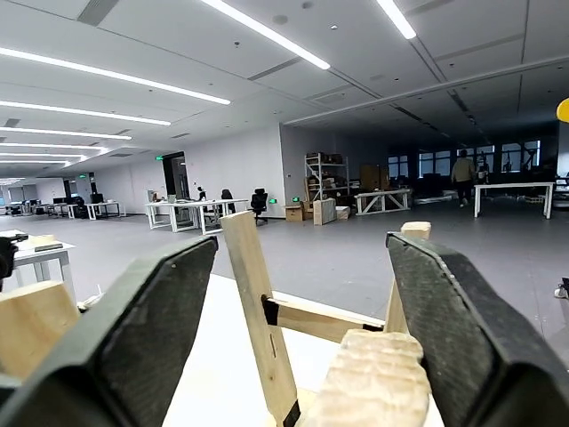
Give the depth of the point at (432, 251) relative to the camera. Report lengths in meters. Along the camera's viewing axis, the point at (432, 251) is 0.074 m out.
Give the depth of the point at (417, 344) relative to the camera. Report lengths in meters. Along the camera's viewing axis, the point at (417, 344) is 0.078 m out.
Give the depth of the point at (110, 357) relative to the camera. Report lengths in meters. Along the camera's viewing axis, the point at (110, 357) is 0.049 m out.
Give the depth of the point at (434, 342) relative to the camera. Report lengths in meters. Along the camera's viewing axis, the point at (434, 342) is 0.071 m out.
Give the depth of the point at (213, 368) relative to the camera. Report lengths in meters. Along the camera's viewing axis, the point at (213, 368) is 0.416 m out.
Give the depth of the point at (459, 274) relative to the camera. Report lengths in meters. Along the camera's viewing axis, the point at (459, 274) is 0.065 m out.
